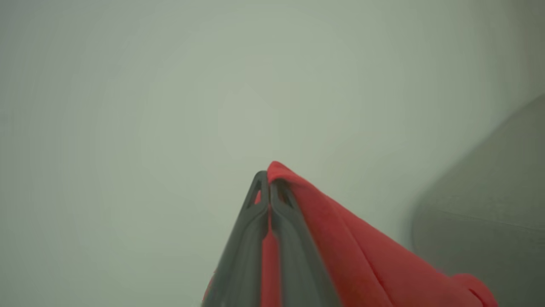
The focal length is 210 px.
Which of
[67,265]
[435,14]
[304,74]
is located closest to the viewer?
[67,265]

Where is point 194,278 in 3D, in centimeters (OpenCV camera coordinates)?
(-14.3, 24.2, 37.7)

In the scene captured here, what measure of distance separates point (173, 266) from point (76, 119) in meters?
0.289

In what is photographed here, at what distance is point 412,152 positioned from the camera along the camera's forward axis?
58.1 centimetres

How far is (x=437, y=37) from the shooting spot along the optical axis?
2.018ft

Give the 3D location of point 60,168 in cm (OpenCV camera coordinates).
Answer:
(-32.0, 3.2, 30.0)

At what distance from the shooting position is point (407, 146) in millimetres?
574

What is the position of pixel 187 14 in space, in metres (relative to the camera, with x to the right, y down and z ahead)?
(-0.148, -0.235, 0.361)

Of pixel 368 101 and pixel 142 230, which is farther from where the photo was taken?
pixel 368 101

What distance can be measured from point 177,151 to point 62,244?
22.3 cm

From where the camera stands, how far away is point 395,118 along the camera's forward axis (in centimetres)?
55.5

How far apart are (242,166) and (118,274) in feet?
0.898

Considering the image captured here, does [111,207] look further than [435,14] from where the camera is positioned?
No

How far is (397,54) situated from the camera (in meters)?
0.557

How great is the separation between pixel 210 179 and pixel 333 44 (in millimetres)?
407

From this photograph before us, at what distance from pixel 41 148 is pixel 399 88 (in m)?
0.757

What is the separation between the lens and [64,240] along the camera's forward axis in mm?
304

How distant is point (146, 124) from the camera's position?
1.133ft

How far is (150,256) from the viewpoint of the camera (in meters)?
0.350

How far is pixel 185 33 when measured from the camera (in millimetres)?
360

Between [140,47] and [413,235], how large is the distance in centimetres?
78.8

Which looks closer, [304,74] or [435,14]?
[304,74]

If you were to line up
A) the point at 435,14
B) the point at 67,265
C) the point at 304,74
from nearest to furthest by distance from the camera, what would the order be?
the point at 67,265 < the point at 304,74 < the point at 435,14
